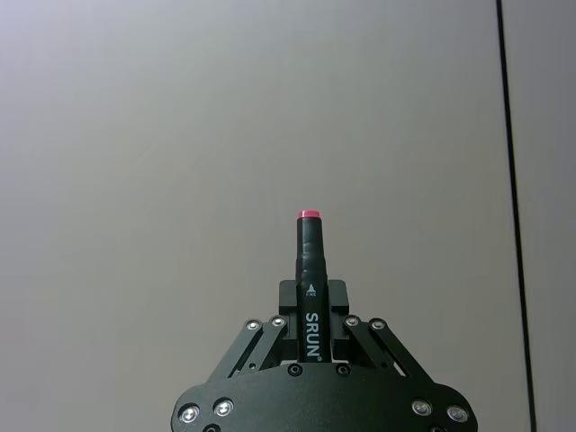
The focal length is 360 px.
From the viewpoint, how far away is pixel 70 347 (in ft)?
1.18

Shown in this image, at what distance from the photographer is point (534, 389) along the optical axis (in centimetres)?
27.6

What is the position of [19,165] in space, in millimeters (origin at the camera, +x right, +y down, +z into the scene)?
(-271, -51, 350)

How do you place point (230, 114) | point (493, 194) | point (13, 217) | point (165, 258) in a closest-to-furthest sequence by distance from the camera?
1. point (493, 194)
2. point (230, 114)
3. point (165, 258)
4. point (13, 217)

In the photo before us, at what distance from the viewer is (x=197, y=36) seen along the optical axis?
1.017 ft

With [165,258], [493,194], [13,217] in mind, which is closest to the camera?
[493,194]

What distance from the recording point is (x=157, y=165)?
32.5 cm

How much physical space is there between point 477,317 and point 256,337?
8.51 inches

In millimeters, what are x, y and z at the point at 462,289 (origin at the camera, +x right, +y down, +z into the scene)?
(138, 59, 281)

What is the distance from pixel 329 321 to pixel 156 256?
0.23 metres

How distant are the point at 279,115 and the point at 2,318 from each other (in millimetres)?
362

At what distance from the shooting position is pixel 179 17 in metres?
0.31

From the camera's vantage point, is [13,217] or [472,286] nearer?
[472,286]

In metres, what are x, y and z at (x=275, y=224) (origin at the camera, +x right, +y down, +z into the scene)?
(-0.012, 0.007, 0.308)

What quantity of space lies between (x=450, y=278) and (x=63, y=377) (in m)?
0.39

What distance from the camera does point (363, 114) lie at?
28.7 centimetres

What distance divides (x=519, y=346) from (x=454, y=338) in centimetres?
4.9

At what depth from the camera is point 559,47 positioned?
255 mm

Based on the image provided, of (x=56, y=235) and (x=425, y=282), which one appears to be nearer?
(x=425, y=282)

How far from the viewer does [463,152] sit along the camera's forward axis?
0.899ft

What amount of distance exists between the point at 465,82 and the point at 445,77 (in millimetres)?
15

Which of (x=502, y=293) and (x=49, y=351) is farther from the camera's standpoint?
(x=49, y=351)

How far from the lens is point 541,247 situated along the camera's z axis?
267 mm
